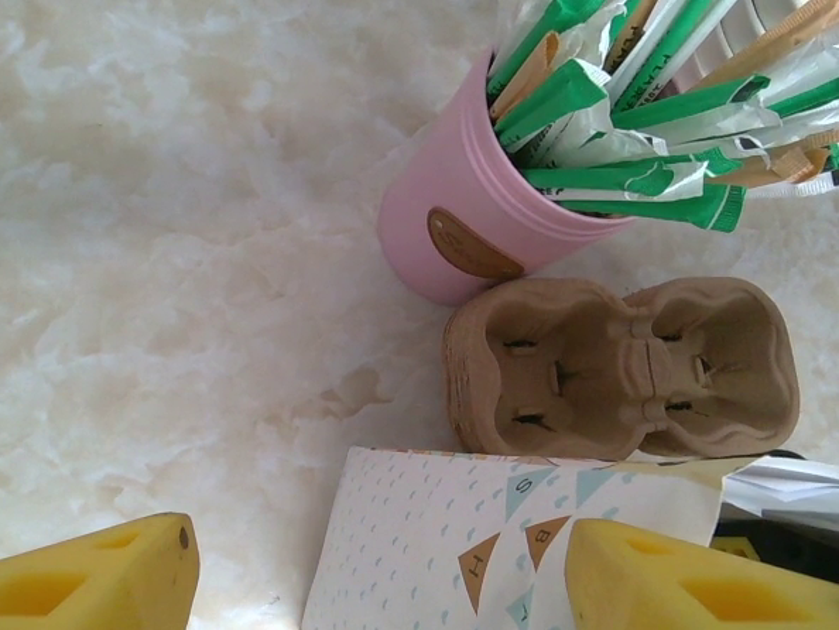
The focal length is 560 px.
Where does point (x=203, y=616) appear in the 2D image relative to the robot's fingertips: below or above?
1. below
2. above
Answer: 1
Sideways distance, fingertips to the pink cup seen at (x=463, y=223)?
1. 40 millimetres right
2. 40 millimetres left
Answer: 1
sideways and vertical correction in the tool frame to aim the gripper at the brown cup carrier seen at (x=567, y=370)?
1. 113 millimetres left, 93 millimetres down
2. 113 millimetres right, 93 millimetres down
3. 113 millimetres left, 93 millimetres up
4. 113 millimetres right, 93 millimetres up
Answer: 2
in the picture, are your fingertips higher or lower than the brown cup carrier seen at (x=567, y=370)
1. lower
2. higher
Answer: 1
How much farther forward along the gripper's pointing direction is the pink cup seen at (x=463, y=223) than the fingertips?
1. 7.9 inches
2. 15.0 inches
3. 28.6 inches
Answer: 1
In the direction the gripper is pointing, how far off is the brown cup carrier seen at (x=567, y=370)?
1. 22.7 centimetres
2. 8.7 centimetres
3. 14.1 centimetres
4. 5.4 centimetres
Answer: 1
